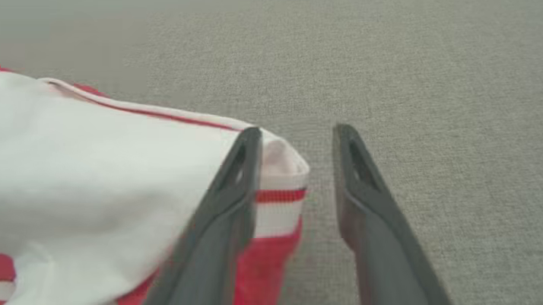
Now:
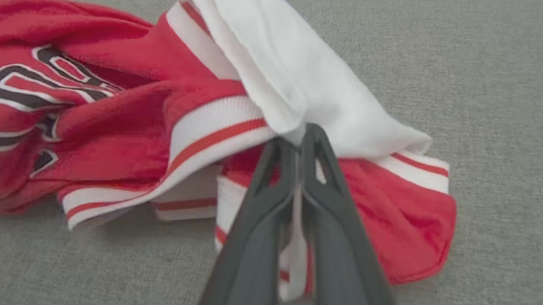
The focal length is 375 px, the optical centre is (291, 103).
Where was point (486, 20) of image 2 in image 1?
[375, 48]
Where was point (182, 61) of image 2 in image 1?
hidden
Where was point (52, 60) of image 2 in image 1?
out of view
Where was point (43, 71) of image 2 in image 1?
out of view
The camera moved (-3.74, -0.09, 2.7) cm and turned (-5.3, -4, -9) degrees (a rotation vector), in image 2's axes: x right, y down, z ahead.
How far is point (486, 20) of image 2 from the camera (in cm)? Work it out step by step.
Same point in image 1: (375, 48)
Lens distortion: small
Corrected for the turn = (375, 48) rotated by (5.3, 4, 9) degrees = (415, 27)
Disparity in x = 415 − 486 = -71 px
Pixels from centre = 415 − 291 = 124 px
Depth = (focal length × move right − pixels from centre × move ahead) ÷ disparity = (375 × (-3.74) − 124 × 2.7) ÷ (-71) = (-1402.5 − 334.8) ÷ (-71) = -1737.3 ÷ (-71) = 24.5 cm
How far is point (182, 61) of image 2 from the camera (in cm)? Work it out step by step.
Same point in image 1: hidden, so can't triangulate
Depth by eye ≈ 14.7 cm
